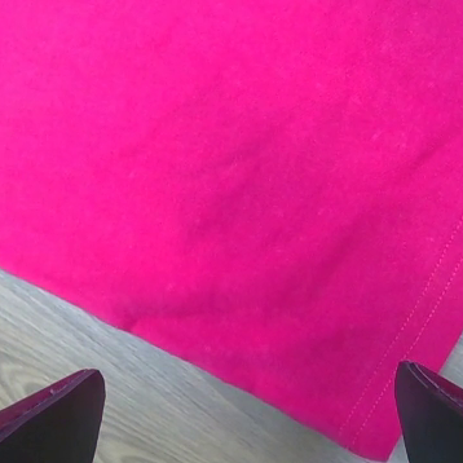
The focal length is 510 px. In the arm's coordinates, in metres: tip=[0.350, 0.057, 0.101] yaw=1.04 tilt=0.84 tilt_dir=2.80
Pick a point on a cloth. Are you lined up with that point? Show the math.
Cloth: pixel (283, 188)
Where the gripper would land if lowered straight down: (289, 345)
Error right in the image ≈ 0.000 m
Error up in the image ≈ 0.066 m
Image right, in the arm's axes = (cos(yaw), sin(yaw)) = (cos(1.04), sin(1.04)) = (0.506, 0.862)
Image up, in the arm's axes = (-sin(yaw), cos(yaw)) = (-0.862, 0.506)
Move = error right × image right + error up × image up = 0.000 × (0.506, 0.862) + 0.066 × (-0.862, 0.506) = (-0.057, 0.033) m
Goal = tip + move = (0.350, 0.057) + (-0.057, 0.033) = (0.293, 0.090) m
Length of the move = √((-0.057)² + 0.033²) = 0.066 m
Lined up (within 0.02 m)? 0.066 ≥ 0.02, so no
